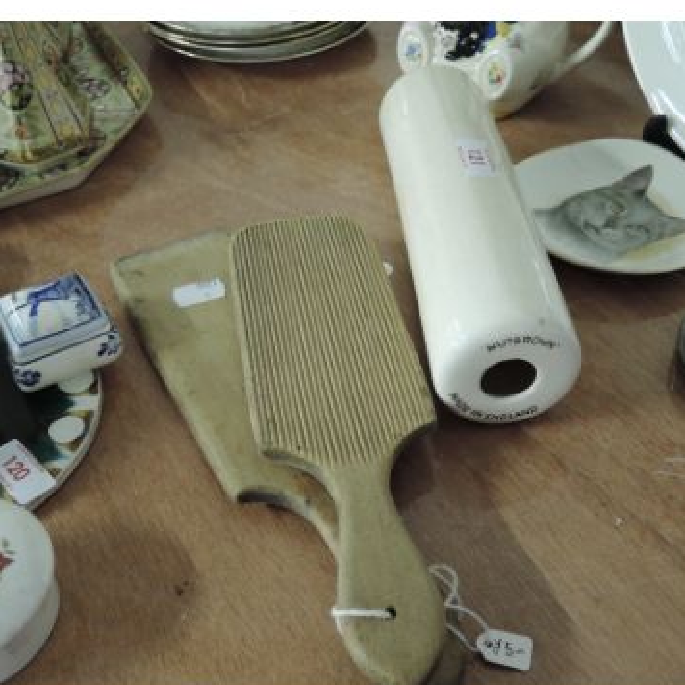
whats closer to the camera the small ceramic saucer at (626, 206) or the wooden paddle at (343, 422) The wooden paddle
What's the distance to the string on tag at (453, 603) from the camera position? Approximately 0.592 m
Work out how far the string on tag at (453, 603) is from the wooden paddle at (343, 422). Approximately 0.094 m
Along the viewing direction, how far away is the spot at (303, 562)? Approximately 0.611 m
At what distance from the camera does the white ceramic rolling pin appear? Approximately 0.633 m
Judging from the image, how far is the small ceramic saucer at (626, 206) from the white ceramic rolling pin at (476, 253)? Approximately 0.156 m
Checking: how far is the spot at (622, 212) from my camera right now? Approximately 0.752 m
